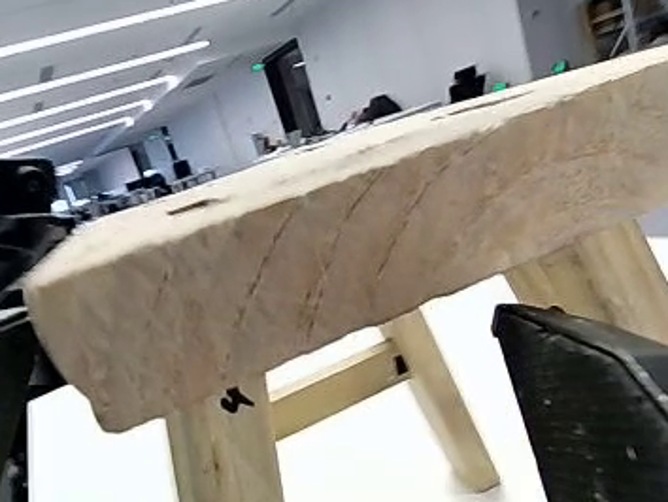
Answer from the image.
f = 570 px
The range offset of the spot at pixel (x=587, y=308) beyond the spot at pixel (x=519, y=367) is 5.7 cm.
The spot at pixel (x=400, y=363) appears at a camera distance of 31.5 cm.
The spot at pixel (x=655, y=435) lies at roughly 6.5 cm from the camera.
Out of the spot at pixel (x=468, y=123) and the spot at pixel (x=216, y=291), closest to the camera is the spot at pixel (x=216, y=291).
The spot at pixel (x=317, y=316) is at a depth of 9.2 cm.
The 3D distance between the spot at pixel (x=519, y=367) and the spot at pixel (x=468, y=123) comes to 4.4 cm.
